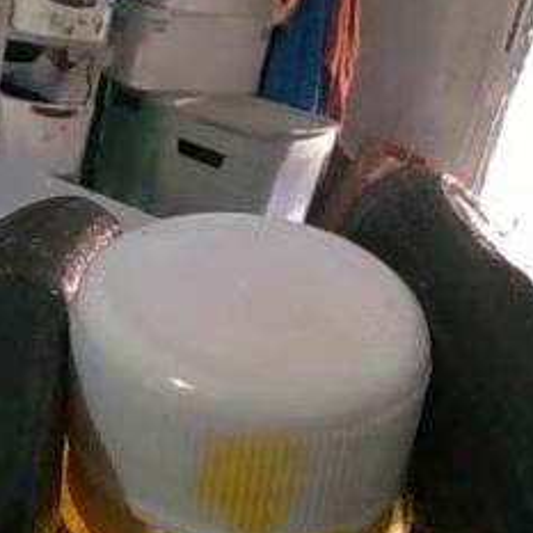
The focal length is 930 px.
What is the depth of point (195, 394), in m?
0.064
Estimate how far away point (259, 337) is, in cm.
6.8
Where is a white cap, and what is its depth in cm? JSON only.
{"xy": [250, 348], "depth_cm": 6.7}
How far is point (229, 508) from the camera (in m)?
0.065
